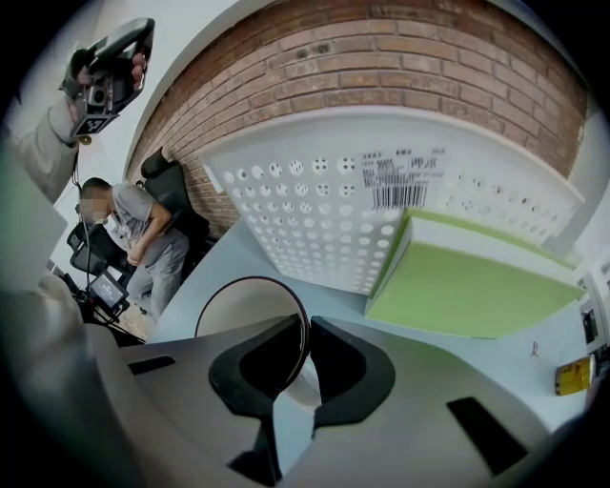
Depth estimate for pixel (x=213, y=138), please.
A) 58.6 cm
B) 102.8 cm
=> A) 58.6 cm
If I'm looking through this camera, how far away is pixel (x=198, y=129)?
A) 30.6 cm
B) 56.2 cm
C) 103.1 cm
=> B) 56.2 cm
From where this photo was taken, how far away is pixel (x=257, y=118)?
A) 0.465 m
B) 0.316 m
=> A) 0.465 m
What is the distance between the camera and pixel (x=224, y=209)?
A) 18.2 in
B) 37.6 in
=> B) 37.6 in
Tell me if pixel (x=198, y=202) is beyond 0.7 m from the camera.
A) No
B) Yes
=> B) Yes
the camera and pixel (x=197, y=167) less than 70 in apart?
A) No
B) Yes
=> B) Yes
